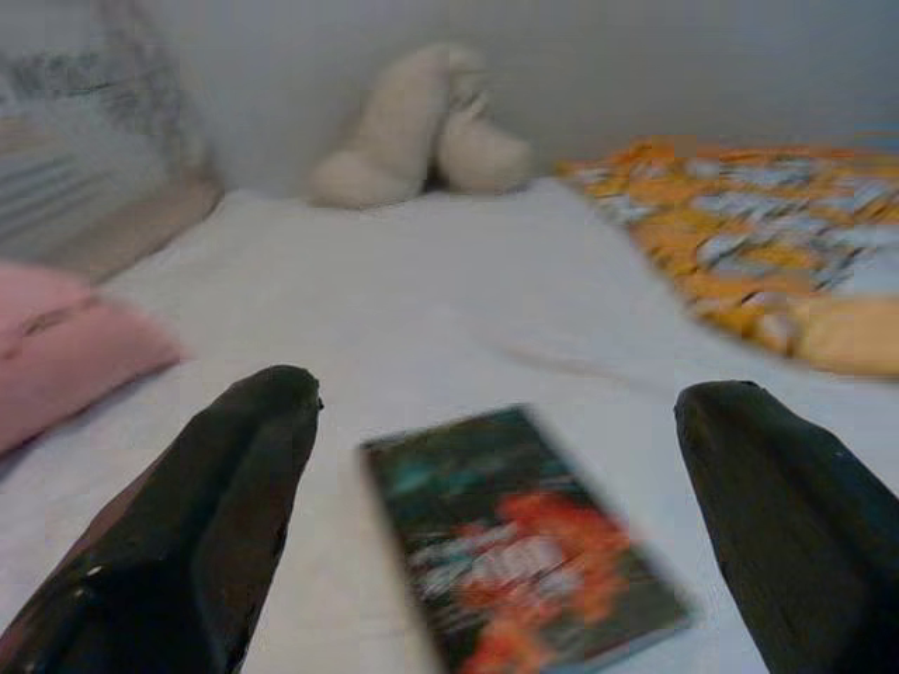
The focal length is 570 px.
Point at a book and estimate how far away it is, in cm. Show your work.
Pixel: (520, 548)
Edge pixels: (409, 587), (603, 506)
Size in pixels = sqrt((603 - 409)^2 + (587 - 506)^2) = 210 px
Actual size: about 13.9 cm
Depth = focal length * actual size / size in pixels = 570 * 13.9 / 210 = 37.7 cm
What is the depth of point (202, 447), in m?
0.071
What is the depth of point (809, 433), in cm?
7.6
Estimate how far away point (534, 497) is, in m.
0.393
